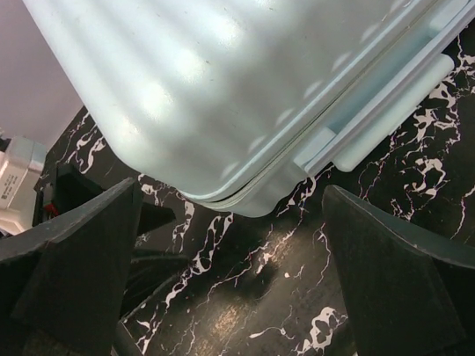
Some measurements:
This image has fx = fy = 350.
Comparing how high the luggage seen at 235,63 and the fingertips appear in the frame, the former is higher.
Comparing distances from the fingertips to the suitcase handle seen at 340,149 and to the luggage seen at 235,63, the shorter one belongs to the luggage.
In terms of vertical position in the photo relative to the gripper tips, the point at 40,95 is further up.
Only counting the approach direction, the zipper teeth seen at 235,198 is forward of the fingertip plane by 7.7 centimetres.
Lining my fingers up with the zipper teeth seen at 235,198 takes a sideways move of 0.5 centimetres right.
